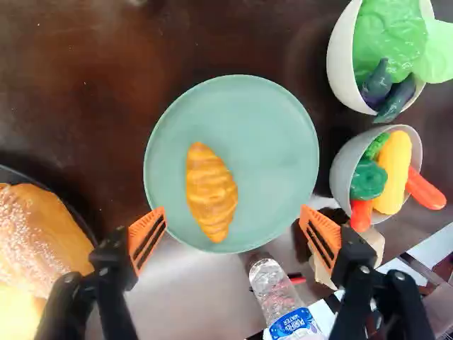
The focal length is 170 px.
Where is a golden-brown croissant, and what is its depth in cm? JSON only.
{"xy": [211, 192], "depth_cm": 20.2}
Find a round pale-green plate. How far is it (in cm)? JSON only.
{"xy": [272, 142], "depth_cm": 24.9}
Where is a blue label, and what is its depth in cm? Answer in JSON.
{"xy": [291, 325], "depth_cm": 21.2}
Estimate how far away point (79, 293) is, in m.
0.07
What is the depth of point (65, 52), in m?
0.16
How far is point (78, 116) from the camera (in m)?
0.18
